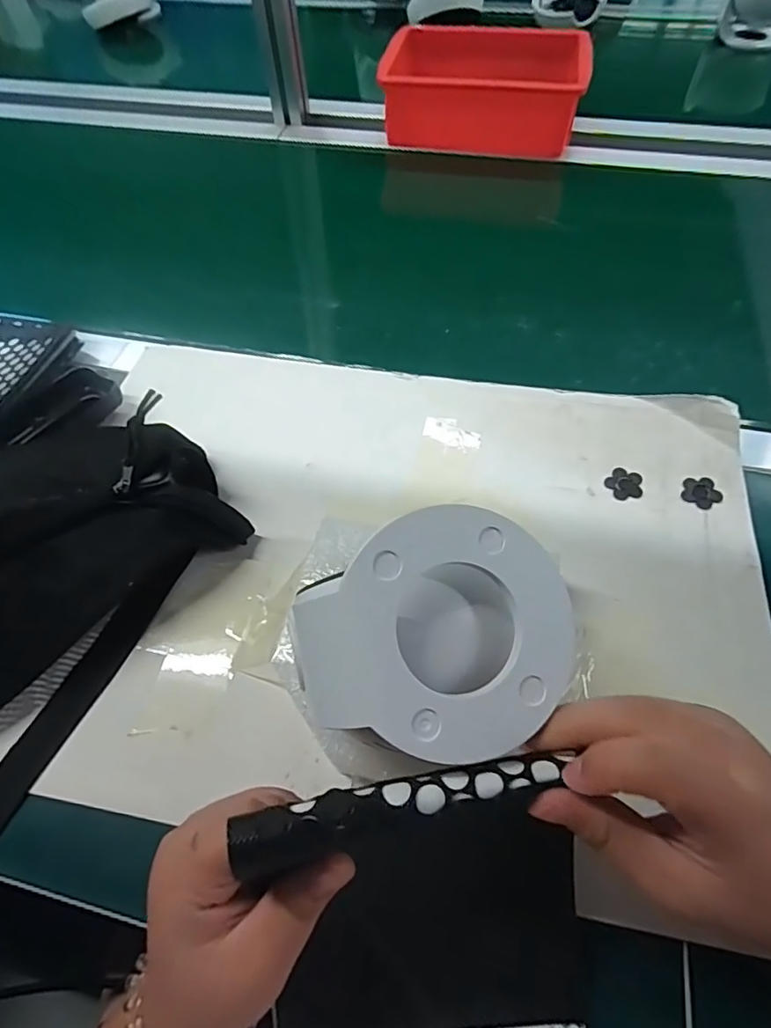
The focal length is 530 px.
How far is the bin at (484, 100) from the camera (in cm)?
66.9
